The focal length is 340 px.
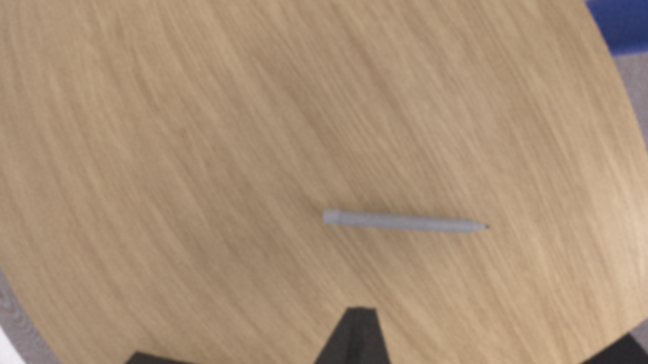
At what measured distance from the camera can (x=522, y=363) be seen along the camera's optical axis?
0.258 metres

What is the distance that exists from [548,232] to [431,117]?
0.436 ft

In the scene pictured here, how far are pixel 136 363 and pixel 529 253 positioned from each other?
1.436 feet

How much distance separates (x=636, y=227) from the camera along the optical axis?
0.205 m

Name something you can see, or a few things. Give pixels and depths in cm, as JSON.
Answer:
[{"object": "pen", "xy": [401, 221], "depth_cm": 23.6}]

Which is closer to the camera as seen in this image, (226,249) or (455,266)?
(455,266)

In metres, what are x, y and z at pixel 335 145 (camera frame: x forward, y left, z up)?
(0.243, -0.008, 0.026)

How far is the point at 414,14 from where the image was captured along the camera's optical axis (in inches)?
8.26

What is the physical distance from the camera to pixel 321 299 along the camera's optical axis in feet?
0.909

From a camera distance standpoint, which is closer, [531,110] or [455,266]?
[531,110]

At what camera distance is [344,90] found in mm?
232

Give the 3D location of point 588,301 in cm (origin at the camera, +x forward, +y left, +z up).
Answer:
(23.0, -23.6, -11.4)

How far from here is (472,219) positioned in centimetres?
23.5

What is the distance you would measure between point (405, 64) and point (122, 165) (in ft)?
0.869

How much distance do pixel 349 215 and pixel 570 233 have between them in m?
0.180

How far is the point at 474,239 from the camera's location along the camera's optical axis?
0.239m

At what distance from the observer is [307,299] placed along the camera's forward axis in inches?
11.01
